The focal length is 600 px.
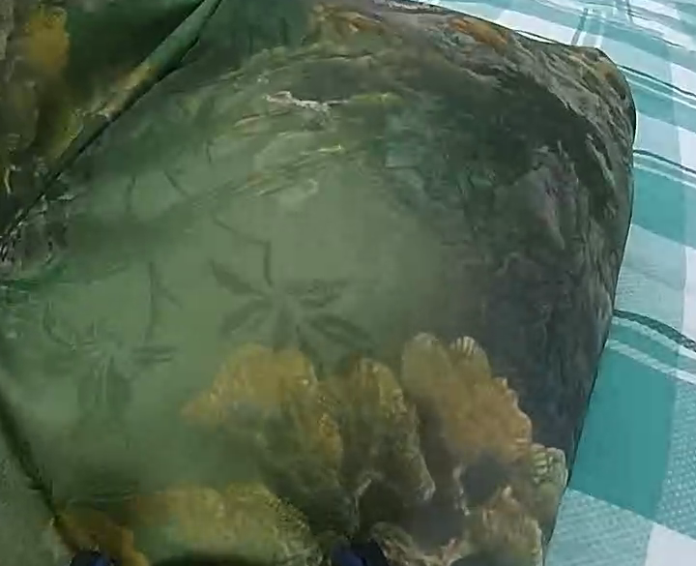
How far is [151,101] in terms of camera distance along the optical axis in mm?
182

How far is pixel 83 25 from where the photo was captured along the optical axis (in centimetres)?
17.8

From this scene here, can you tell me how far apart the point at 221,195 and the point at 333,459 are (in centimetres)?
7.3

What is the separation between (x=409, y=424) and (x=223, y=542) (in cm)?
4.4

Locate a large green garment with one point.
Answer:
(232, 316)

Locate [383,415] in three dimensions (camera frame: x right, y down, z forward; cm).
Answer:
(0.7, 2.7, 11.9)

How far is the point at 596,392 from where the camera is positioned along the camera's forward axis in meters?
0.199

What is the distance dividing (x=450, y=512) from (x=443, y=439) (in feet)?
0.050

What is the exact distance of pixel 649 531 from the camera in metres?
0.158

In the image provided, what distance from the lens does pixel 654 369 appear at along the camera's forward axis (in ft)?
0.683

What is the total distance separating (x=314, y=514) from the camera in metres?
0.112

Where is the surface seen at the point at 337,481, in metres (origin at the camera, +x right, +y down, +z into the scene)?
(-0.001, 0.039, 0.114)

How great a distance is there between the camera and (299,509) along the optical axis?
0.365ft

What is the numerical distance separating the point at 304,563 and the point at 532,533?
0.049 metres

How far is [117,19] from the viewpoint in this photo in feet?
0.599
